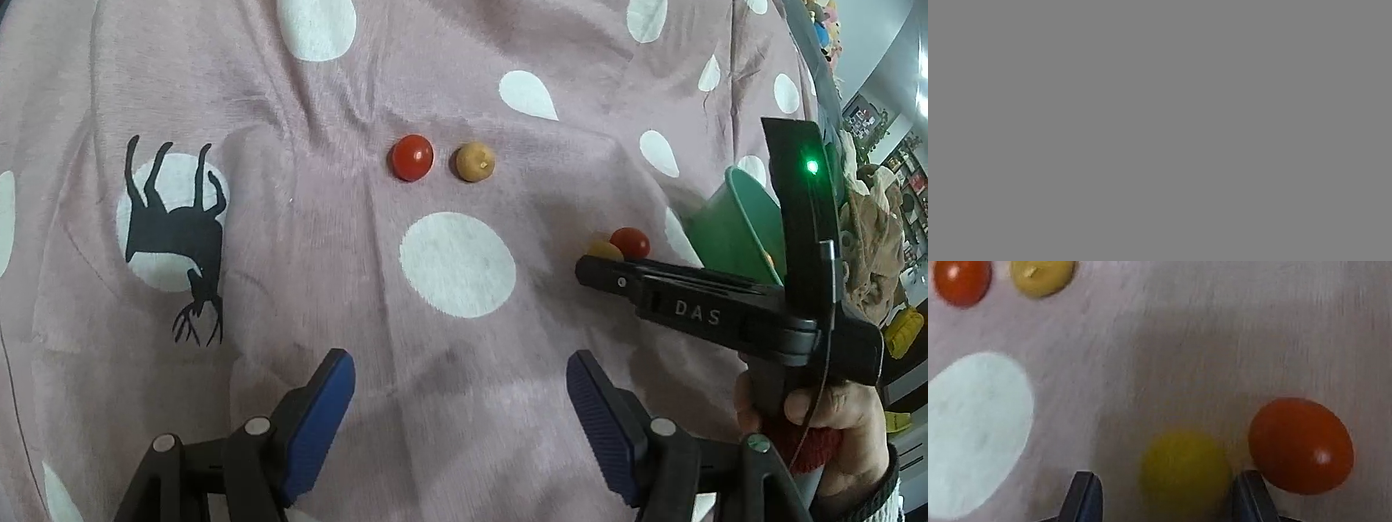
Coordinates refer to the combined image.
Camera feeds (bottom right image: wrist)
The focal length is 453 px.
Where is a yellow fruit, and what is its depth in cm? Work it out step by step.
Location: (1186, 473)
Edges: (1173, 517), (1196, 431)
Apparent size = √((1196 − 1173)² + (517 − 431)²) = 89 px
Actual size ≈ 2.4 cm
Depth = focal length × actual size / apparent size = 453 × 2.4 / 89 = 12.2 cm
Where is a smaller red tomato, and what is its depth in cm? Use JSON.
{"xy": [962, 273], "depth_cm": 18.4}
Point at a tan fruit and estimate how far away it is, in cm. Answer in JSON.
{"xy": [1042, 264], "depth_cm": 17.1}
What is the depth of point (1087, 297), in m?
0.179
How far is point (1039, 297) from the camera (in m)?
0.183
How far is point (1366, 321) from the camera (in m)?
0.124
